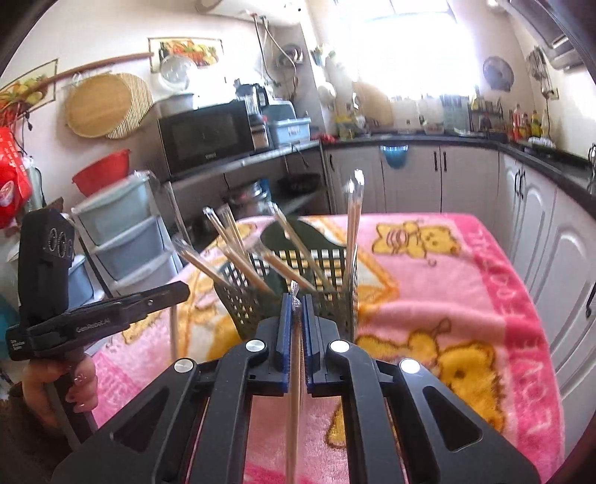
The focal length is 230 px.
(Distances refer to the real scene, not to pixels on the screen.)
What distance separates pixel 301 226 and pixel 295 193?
52.19 inches

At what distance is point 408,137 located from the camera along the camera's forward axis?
122.2 centimetres

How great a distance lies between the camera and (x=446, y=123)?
1.347 metres

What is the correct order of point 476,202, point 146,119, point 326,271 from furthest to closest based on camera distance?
1. point 476,202
2. point 146,119
3. point 326,271

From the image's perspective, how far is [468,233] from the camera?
1.465ft

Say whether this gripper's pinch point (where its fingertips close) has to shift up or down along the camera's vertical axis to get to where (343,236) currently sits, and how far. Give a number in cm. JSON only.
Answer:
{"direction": "up", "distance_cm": 5.8}

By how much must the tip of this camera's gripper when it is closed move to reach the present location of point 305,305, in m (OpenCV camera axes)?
(0.004, -0.006, -0.016)

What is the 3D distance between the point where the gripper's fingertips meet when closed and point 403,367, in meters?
0.074

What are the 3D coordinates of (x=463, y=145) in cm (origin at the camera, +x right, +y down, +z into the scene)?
(101.1, -60.1, 100.6)

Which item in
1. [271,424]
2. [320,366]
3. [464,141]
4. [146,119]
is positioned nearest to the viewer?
[320,366]

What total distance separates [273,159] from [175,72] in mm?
1027

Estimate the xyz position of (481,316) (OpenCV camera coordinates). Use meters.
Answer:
(0.262, 0.100, 0.231)

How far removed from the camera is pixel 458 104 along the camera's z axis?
3.992 feet

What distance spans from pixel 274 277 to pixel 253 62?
1.860 meters

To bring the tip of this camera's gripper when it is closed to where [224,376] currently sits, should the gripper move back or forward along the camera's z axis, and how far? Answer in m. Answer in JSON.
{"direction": "back", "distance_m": 0.067}

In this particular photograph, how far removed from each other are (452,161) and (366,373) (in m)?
1.503

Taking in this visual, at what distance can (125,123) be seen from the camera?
788 mm

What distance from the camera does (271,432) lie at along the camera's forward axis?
18.7 cm

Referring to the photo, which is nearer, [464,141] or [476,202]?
[464,141]

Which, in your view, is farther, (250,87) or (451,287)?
(250,87)

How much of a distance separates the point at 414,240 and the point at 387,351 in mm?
310

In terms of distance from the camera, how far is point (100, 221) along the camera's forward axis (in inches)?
22.98

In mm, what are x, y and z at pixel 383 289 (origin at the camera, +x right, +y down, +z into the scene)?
(147, 76, 363)

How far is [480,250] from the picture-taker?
0.373 m

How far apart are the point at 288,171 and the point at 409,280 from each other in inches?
64.93

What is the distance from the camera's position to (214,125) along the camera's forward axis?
82.2 cm

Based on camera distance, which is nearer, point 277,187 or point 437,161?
point 437,161
